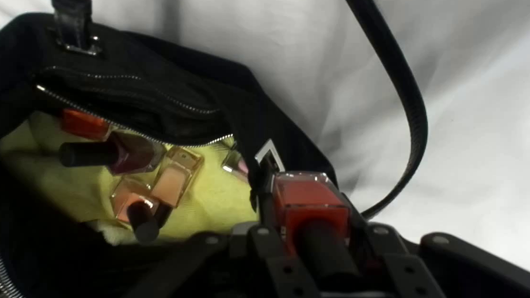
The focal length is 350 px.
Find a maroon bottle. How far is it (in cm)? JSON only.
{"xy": [128, 153], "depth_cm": 26.1}
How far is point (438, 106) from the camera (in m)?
0.254
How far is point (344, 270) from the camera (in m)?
0.109
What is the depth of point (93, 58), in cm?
19.2
